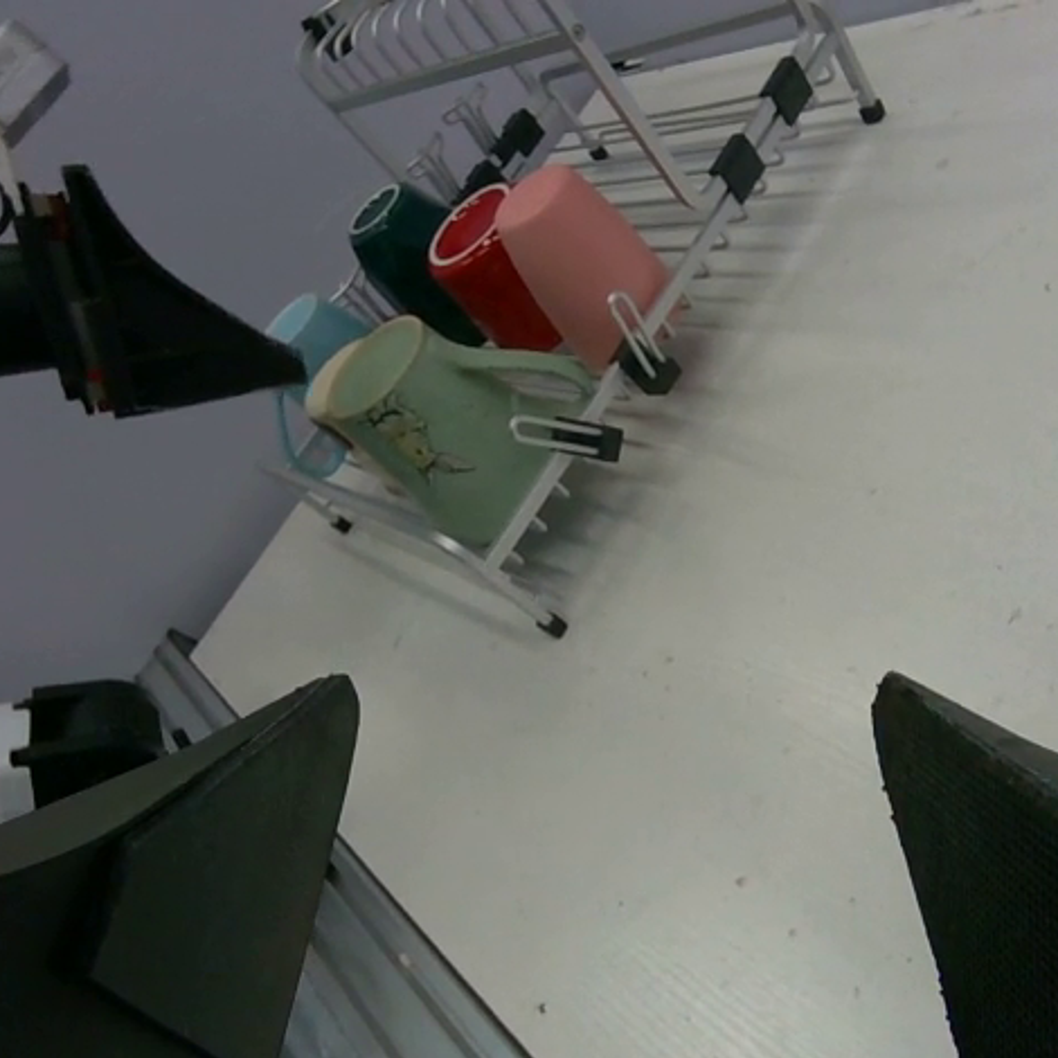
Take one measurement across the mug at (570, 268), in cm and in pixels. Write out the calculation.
True size ~ 6.8 cm
Endpoints: (534, 298), (627, 223)
Size in pixels = sqrt((627 - 534)**2 + (298 - 223)**2) = 119 px
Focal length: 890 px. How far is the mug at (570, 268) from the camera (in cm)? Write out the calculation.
Depth = focal length * true size / size in pixels = 890 * 6.8 / 119 = 50.9 cm
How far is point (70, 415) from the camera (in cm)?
71.1
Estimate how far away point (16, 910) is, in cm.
6.5
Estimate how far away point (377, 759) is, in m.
0.560
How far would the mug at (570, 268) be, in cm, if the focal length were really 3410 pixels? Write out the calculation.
Depth = focal length * true size / size in pixels = 3410 * 6.8 / 119 = 194.9 cm
